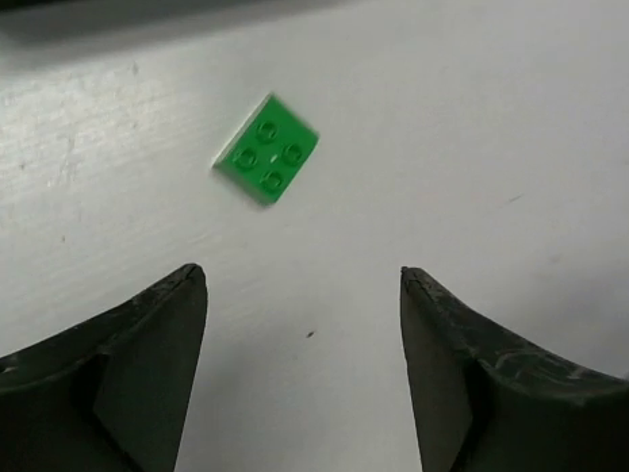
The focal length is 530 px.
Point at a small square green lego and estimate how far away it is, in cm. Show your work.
Location: (273, 145)
Edges: (241, 187), (295, 118)
Apparent size = sqrt((295 - 241)^2 + (187 - 118)^2) = 88 px
Real size: about 4.3 cm
Depth = focal length * real size / apparent size = 530 * 4.3 / 88 = 25.9 cm
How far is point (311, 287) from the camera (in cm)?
27.7
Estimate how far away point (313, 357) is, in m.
0.276
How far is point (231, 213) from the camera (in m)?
0.260
